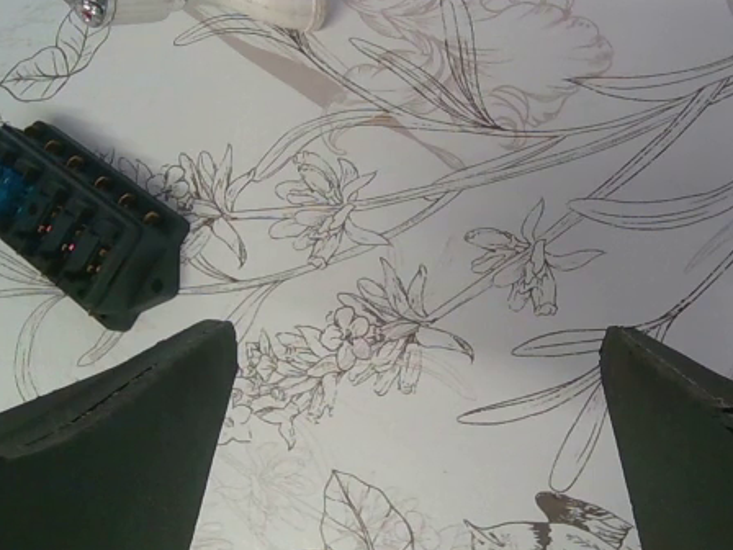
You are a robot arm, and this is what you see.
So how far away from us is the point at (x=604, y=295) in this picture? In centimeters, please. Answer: About 20.5 cm from the camera.
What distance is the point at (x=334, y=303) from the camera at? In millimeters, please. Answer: Around 239 mm.
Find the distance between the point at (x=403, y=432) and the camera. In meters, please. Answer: About 0.223 m.
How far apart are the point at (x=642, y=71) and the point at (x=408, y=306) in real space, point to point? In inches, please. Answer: Roughly 4.5 in.
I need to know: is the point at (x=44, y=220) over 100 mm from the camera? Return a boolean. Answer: true
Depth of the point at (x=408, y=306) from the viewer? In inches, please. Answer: It's 9.0 in away.
